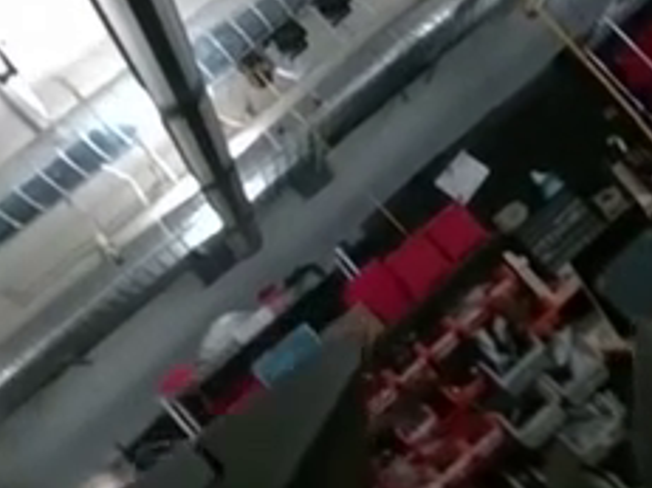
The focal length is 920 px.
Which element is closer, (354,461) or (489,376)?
(354,461)

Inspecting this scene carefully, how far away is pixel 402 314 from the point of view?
2.516 metres

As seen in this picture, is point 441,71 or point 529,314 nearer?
point 529,314

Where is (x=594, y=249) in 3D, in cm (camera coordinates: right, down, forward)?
(76.2, 1.6, 252.9)

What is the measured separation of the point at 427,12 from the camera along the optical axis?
16.734ft

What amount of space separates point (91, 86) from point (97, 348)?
160.1 centimetres

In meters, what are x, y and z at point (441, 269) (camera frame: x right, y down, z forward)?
(0.330, 0.070, 2.552)

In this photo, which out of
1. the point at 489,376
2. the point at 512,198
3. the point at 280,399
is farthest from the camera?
the point at 512,198

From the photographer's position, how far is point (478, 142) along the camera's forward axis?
198.97 inches

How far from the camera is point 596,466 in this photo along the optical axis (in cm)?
238.6

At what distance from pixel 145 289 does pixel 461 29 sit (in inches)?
90.76

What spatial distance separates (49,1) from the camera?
3653 millimetres

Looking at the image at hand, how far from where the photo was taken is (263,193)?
532.0cm

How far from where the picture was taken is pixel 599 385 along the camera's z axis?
242.2cm

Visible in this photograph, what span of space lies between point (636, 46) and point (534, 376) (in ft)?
9.605

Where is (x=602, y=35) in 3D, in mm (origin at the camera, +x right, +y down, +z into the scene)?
(1536, -1156, 4896)

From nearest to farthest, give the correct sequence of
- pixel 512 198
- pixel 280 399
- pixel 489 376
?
pixel 280 399 < pixel 489 376 < pixel 512 198

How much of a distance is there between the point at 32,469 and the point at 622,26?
3963 mm

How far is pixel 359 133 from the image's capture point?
5.257 m

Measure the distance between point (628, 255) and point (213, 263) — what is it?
3175mm

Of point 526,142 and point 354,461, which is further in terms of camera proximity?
point 526,142

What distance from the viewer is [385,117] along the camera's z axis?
5250 mm

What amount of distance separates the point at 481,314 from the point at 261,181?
116.41 inches
